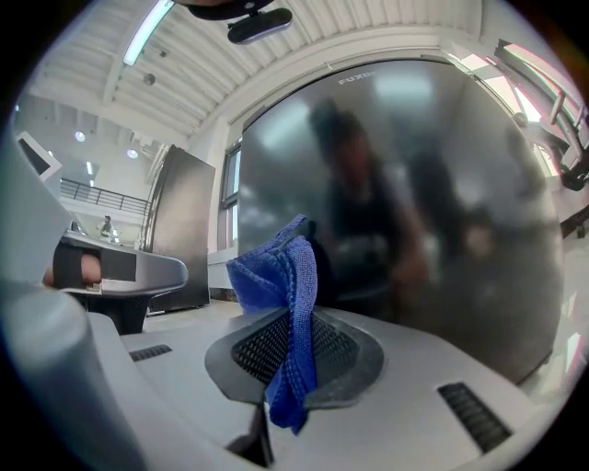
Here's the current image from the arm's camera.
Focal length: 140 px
What's the distance to the spot at pixel (x=280, y=228) from the camera position? Tell me briefly.
Estimated at 14 cm.
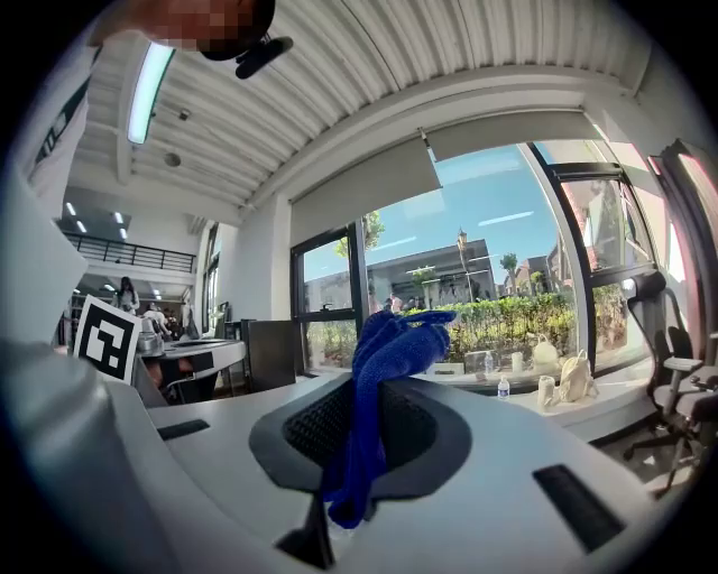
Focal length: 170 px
What's the distance to the spot at pixel (x=245, y=293) from the camera position? Tell me briefly.
Estimated at 210 cm.
